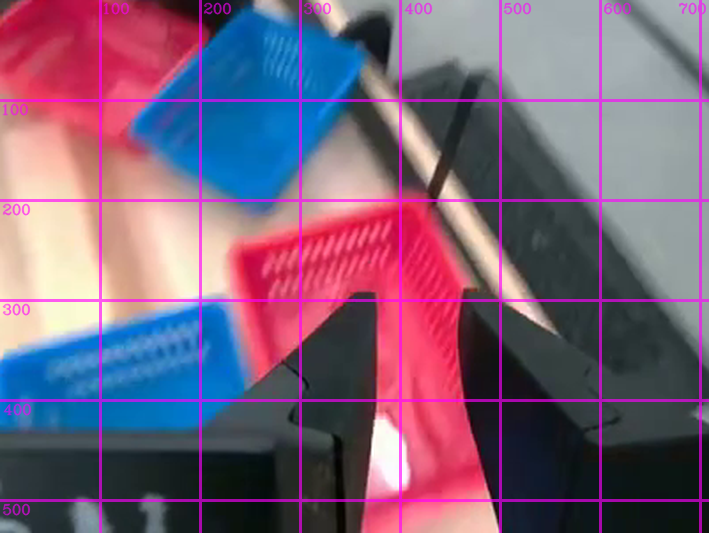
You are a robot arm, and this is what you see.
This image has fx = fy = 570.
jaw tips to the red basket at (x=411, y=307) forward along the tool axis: 213 millimetres
